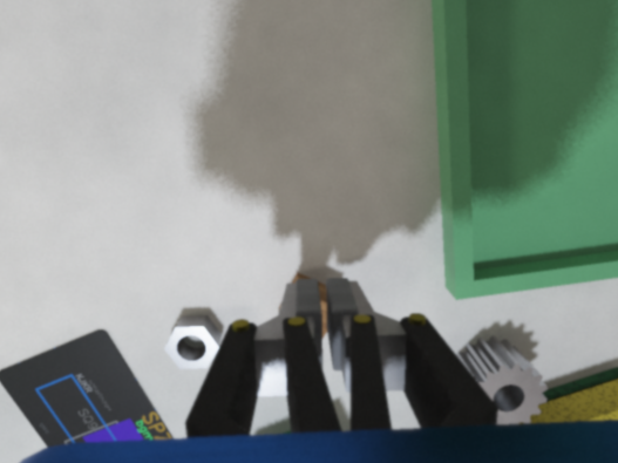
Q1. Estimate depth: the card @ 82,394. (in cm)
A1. 19.5 centimeters.

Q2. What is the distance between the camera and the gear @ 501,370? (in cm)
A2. That's 17.6 centimeters.

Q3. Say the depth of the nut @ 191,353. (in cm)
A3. The nut @ 191,353 sits about 18.7 centimeters away.

